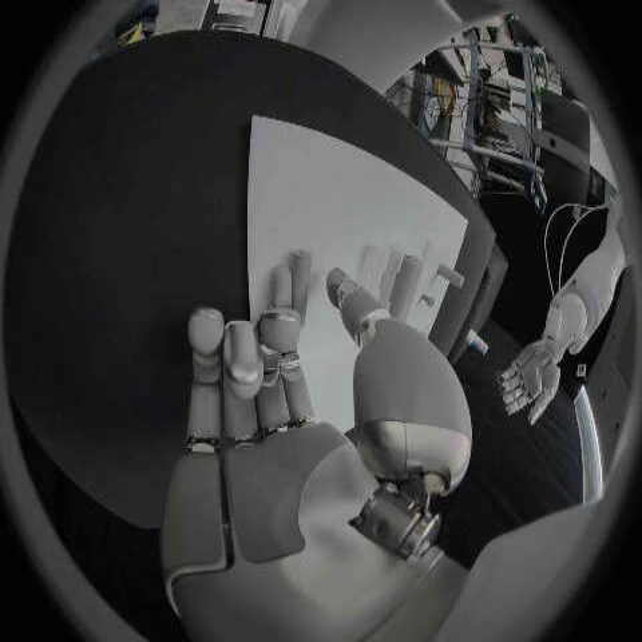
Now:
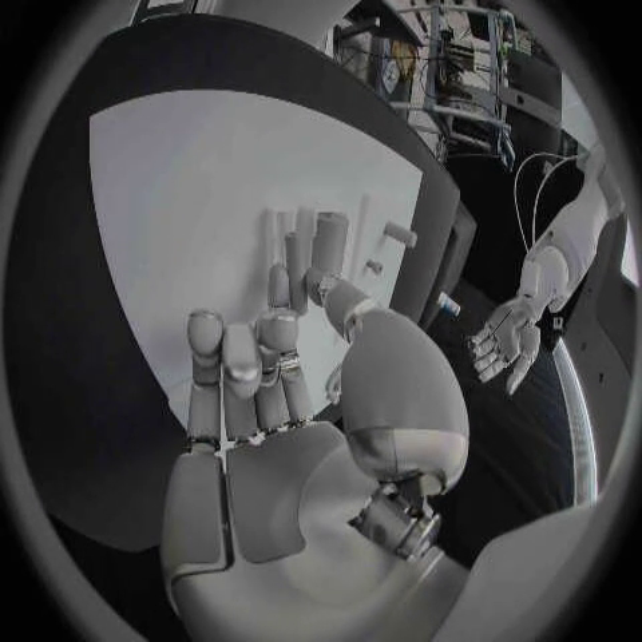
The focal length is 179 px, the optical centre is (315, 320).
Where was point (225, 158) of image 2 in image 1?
[348, 200]
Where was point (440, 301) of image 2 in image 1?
[469, 338]
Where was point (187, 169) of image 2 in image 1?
[323, 200]
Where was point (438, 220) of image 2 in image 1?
[475, 261]
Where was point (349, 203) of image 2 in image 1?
[416, 247]
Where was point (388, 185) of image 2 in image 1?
[442, 233]
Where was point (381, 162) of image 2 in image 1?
[440, 215]
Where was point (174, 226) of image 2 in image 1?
[305, 242]
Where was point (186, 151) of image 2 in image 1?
[324, 186]
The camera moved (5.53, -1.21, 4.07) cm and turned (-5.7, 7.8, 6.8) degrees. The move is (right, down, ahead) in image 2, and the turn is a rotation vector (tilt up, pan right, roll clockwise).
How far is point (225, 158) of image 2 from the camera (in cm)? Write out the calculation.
Same point in image 1: (348, 200)
Lens distortion: too large to triangulate
Depth ≈ 8.7 cm
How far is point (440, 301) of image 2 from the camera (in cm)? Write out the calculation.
Same point in image 1: (469, 338)
Lens distortion: too large to triangulate
Depth ≈ 99.4 cm
